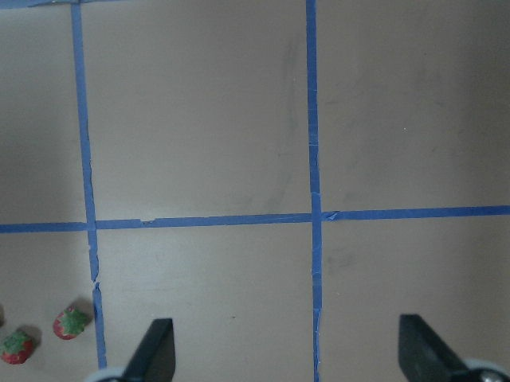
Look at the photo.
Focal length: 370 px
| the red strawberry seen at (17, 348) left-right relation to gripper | left |
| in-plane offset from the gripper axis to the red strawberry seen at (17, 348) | left by 27.0 cm / down by 13.3 cm |
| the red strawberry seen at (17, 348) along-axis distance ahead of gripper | 21.8 cm |
